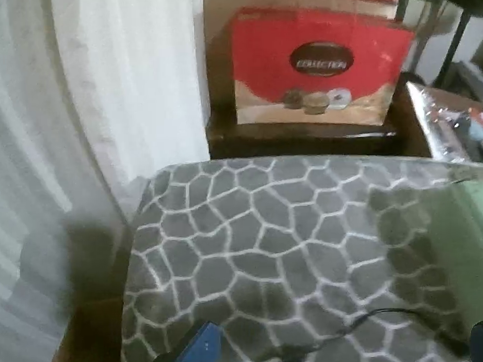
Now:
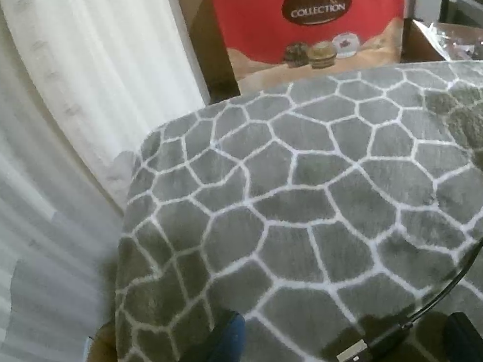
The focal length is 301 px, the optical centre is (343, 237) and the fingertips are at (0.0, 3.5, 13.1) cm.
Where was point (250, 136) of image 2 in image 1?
[236, 201]
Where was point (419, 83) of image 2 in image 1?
[370, 179]
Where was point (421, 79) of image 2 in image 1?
[374, 175]
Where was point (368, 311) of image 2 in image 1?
[286, 341]
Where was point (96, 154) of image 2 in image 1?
[117, 177]
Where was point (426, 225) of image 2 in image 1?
[336, 295]
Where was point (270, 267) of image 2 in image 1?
[234, 302]
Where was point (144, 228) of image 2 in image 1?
[152, 253]
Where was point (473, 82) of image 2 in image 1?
[415, 182]
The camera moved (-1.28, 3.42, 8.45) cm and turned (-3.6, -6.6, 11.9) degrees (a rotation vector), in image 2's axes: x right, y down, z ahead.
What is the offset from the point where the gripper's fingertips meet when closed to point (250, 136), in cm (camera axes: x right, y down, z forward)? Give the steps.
Match in image 1: (236, 201)
Lens distortion: too large to triangulate
Depth by eye ≈ 17.9 cm
Right of the camera ≈ -5.9 cm
Down from the camera ≈ -6.5 cm
Offset = (right, down, depth) - fingertips = (-5.9, -6.5, 17.9) - (0.0, 3.5, 13.1) = (-5.9, -10.0, 4.8) cm
Would the fingertips close on that exact spot? no
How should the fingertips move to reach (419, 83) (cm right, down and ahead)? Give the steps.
Match in image 1: (370, 179)
Lens distortion: too large to triangulate
Depth by eye ≈ 20.3 cm
Right of the camera ≈ 5.8 cm
Down from the camera ≈ -11.8 cm
Offset = (right, down, depth) - fingertips = (5.8, -11.8, 20.3) - (0.0, 3.5, 13.1) = (5.8, -15.3, 7.2) cm
Would the fingertips close on that exact spot? no
